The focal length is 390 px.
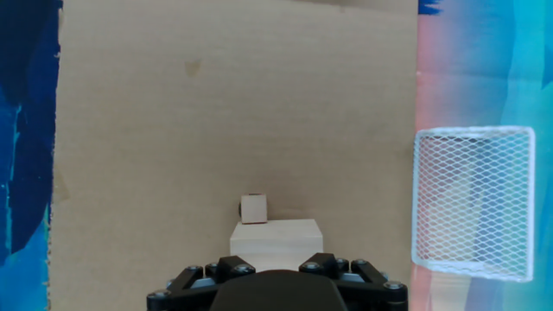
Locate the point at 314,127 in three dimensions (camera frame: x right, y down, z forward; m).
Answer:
(0.029, -0.028, 0.325)

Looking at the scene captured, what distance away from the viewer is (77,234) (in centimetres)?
30.7

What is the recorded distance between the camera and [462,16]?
34.3 centimetres

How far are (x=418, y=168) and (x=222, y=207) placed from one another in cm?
16.8

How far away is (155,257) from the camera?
31.1 cm

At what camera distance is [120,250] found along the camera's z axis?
309mm

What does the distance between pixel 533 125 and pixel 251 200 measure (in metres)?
0.259

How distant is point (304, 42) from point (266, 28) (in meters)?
0.034

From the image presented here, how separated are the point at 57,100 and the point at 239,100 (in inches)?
5.65

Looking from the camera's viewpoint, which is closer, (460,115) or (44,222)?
(44,222)

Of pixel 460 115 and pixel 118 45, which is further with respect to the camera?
pixel 460 115

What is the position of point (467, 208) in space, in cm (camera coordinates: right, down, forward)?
(16.0, 4.1, 33.5)

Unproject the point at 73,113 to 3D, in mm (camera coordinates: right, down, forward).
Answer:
(-163, -38, 311)

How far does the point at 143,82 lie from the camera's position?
315mm

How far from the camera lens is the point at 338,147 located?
0.326 metres

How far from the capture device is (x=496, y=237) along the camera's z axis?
1.104ft

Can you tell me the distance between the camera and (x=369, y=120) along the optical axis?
12.96 inches

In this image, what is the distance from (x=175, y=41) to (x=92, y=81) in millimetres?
73

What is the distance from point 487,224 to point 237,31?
26.8 cm

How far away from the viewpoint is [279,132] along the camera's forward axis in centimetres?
32.2
